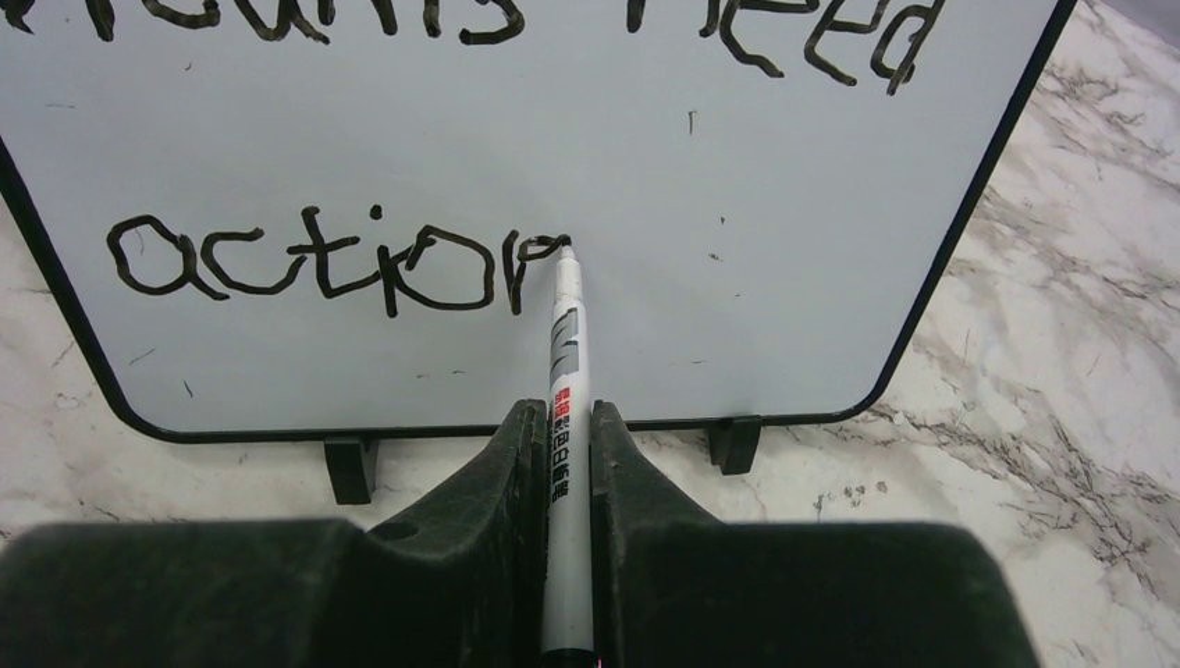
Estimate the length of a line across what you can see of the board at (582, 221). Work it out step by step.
Physical size ≈ 30.0 cm
Endpoints: (16, 221), (966, 221)
Size in the image = 966 - 16 = 950 px
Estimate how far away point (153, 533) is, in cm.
3.3
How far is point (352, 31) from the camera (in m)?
0.15
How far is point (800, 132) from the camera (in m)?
0.18
